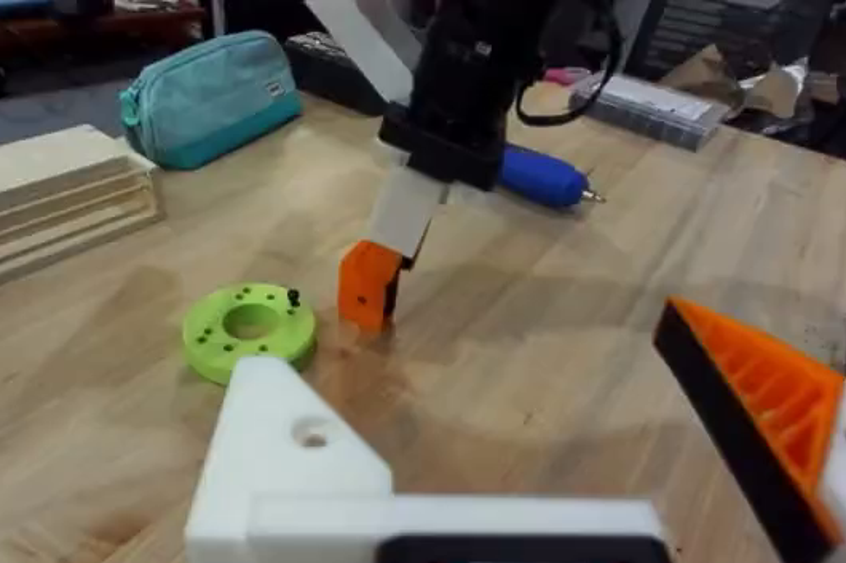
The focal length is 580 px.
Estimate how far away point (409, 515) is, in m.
0.084
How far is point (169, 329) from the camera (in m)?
0.408
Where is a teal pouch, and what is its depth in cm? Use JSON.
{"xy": [213, 96], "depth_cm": 60.2}
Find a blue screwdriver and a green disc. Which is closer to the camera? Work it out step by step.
Blue screwdriver: at (540, 176), depth: about 58.5 cm
Green disc: at (245, 321), depth: about 40.9 cm
Compare the depths: 40.9 < 58.5
Closer: green disc
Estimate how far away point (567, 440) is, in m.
0.365
